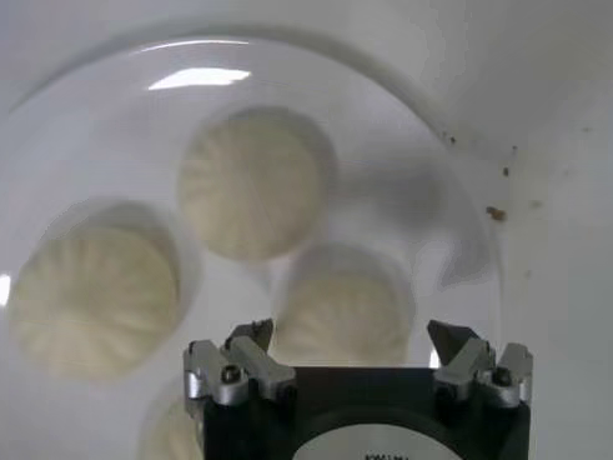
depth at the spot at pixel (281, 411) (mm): 140
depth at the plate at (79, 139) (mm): 228
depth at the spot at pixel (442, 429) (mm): 127
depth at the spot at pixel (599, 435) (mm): 279
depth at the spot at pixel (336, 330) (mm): 249
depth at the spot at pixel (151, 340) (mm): 219
